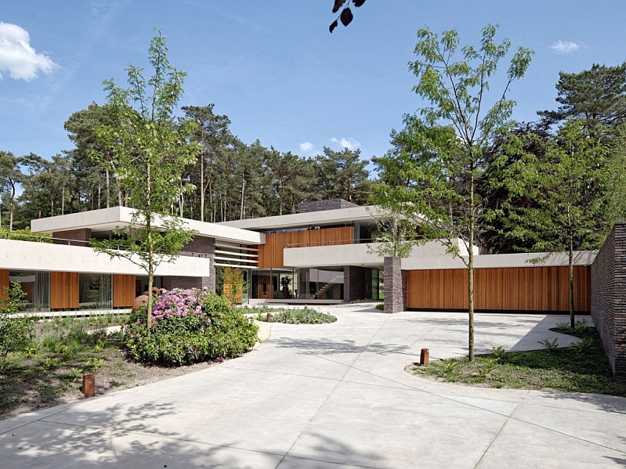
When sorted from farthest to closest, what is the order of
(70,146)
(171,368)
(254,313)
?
(70,146)
(254,313)
(171,368)

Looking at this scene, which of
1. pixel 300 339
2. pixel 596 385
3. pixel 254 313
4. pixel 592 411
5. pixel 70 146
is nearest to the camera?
pixel 592 411

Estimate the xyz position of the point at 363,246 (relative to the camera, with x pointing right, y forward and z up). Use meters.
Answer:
(3.15, 29.97, -0.74)

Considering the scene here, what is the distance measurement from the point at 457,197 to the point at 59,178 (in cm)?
4527

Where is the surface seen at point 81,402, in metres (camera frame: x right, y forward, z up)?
(-3.53, 7.25, -2.57)

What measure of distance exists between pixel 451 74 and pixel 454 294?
647 inches

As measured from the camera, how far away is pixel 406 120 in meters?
10.7

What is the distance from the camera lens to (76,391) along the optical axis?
25.8 feet

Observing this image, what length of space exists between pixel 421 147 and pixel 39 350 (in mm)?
9439

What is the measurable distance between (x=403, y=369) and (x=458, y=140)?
16.4 feet

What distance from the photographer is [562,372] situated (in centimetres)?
903

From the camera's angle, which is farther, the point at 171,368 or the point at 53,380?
the point at 171,368

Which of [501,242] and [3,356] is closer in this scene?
[3,356]

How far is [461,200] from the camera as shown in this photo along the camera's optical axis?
33.6 ft

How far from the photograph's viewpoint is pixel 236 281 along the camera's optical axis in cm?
2774

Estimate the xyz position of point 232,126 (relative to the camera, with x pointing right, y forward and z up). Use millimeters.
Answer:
(-8445, 49768, 11314)

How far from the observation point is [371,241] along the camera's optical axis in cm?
3038

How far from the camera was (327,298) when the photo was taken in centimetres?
3298

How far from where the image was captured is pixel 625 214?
16977 mm

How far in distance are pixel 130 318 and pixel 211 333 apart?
2.32 meters

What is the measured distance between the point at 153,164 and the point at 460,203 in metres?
7.31

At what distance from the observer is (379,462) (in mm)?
4741

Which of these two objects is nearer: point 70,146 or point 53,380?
point 53,380
